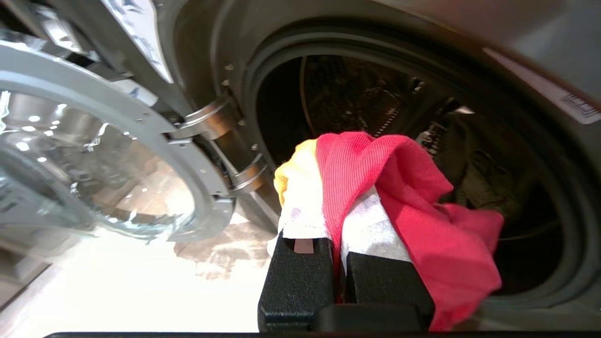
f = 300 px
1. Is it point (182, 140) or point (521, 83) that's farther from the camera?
point (182, 140)
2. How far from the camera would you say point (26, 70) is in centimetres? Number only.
39.6
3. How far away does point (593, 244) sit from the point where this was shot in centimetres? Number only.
22.9
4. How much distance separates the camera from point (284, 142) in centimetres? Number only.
53.1
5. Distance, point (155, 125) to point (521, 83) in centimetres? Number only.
43.1
